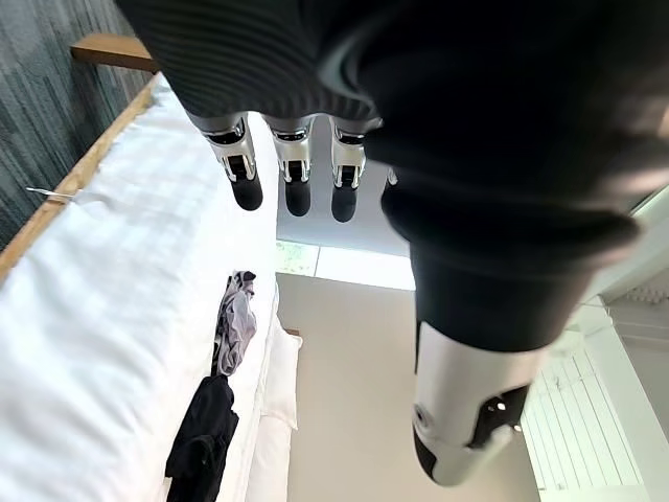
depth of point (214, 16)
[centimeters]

It's roughly 6.2 centimetres from the lens.

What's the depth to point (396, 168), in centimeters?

6.3 centimetres or so.

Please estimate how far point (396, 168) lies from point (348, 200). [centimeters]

Best guess: 12.8 centimetres.

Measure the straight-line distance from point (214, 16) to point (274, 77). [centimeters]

Estimated: 1.6 centimetres.

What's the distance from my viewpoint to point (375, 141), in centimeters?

6.1 centimetres.

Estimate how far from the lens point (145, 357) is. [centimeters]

Point (145, 357) sits about 36.1 centimetres away.

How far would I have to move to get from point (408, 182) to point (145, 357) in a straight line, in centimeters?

Roughly 39.2 centimetres.

